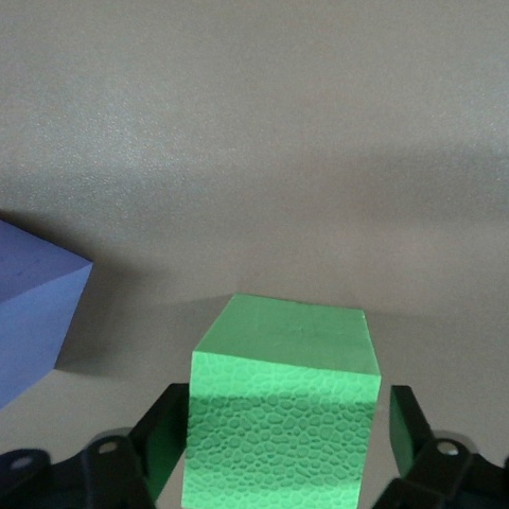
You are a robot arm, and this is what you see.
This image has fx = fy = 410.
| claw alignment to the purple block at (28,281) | left by 0.09 m, then up by 0.06 m |
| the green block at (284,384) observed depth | 0.13 m |
